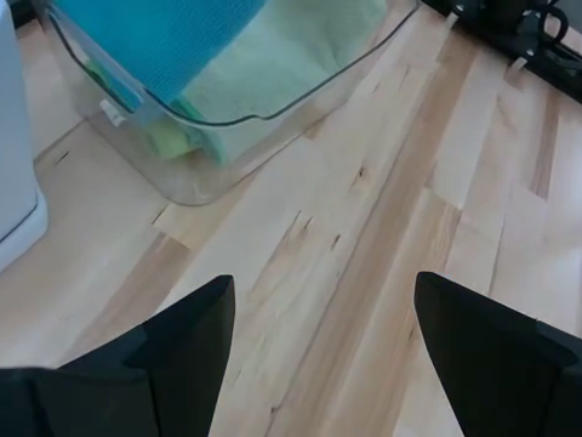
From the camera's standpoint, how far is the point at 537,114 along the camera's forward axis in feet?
1.616

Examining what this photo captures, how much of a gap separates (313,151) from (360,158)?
1.84 inches

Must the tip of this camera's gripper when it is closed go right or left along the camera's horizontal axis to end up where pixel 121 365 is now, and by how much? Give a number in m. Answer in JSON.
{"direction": "left", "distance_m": 0.034}

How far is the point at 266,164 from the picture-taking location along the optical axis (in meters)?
0.330

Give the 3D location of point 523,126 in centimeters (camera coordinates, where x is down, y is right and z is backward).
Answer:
(-10.9, 27.8, -47.0)

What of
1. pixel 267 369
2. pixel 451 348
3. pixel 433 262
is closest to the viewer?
pixel 451 348

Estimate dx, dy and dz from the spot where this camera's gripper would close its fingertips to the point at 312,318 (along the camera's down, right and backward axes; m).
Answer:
(0.051, 0.006, -0.170)

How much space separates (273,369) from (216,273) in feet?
0.246

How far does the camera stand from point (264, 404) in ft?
0.798

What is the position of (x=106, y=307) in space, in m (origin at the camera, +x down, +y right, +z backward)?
(0.056, -0.115, -0.241)

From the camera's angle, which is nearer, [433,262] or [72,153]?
[72,153]

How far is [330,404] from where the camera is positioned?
0.255 meters

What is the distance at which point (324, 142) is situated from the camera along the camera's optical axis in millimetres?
361

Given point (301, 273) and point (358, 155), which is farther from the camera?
point (358, 155)

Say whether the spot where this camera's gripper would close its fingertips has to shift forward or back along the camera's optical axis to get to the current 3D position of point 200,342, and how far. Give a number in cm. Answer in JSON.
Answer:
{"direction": "back", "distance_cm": 3.3}

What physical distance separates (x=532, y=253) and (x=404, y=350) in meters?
0.184

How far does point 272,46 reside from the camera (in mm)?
318

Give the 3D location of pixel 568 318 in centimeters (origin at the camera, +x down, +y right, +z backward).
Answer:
(9.0, 25.0, -35.2)

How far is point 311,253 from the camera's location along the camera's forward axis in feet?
0.995

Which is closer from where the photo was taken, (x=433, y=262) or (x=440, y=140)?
(x=433, y=262)

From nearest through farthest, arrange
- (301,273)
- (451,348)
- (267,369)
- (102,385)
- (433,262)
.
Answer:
(102,385) < (451,348) < (267,369) < (301,273) < (433,262)

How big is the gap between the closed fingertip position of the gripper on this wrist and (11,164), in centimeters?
17.4

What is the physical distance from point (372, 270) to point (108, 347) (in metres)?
0.268

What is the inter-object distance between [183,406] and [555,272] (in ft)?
1.343

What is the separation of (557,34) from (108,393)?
67.1 cm

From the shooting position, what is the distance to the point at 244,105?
0.300 metres

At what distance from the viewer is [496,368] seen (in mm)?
71
